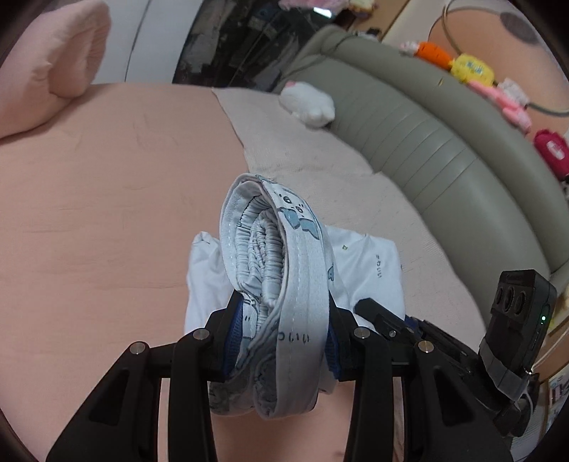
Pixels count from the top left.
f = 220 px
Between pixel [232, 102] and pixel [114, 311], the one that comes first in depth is pixel [114, 311].
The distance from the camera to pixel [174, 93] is 0.643 meters.
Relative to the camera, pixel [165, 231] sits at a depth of 0.298 meters.
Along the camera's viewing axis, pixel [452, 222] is 0.471 meters out.
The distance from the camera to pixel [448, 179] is 0.471 meters.
